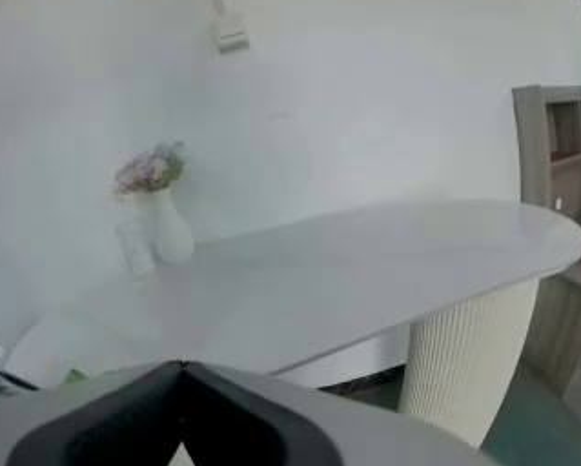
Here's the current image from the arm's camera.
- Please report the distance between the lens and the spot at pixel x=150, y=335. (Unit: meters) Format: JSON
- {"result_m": 0.389}
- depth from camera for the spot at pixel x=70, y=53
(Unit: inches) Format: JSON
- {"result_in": 21.9}
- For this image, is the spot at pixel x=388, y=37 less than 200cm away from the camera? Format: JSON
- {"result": true}
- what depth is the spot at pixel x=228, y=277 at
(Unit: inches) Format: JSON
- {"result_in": 22.3}
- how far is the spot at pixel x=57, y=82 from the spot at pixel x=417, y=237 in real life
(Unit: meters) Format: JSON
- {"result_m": 1.053}
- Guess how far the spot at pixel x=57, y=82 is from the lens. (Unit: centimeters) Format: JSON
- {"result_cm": 56.6}
